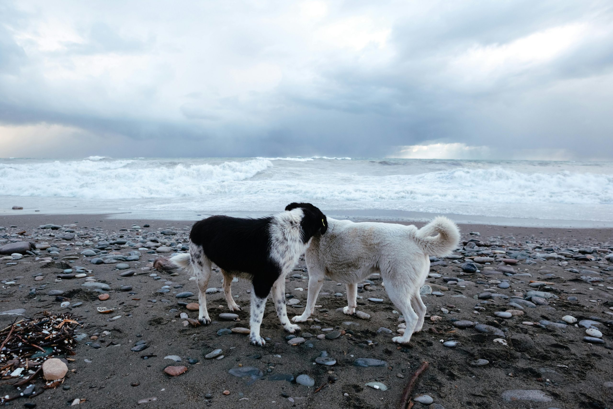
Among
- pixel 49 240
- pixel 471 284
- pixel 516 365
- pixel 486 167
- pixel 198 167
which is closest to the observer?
pixel 516 365

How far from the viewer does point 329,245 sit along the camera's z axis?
14.4 ft

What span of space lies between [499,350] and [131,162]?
41.0m

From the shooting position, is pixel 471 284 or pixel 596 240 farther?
pixel 596 240

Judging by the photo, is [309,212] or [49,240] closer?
[309,212]

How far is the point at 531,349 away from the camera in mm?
3633

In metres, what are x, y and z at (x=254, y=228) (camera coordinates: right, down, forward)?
(-0.63, 0.28, 3.94)

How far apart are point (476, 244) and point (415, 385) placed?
23.1 ft

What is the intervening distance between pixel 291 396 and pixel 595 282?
610 centimetres

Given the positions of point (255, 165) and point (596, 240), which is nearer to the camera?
point (596, 240)

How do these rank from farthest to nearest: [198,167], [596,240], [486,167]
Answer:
[486,167], [198,167], [596,240]

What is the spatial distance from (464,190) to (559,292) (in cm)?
1871

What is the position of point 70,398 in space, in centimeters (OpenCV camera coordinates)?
(-193, 158, 269)

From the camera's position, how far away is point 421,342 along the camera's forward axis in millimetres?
3852

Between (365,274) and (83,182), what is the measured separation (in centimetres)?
2556

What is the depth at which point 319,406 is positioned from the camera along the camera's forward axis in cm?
273

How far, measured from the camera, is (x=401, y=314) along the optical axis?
4.72 m

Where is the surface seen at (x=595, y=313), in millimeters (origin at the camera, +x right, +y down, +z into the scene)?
(3969, 1501, 4500)

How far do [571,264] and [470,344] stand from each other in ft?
17.1

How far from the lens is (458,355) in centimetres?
357

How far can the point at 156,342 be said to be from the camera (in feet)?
12.0

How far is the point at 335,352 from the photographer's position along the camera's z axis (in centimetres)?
360

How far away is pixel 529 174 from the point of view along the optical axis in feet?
87.3
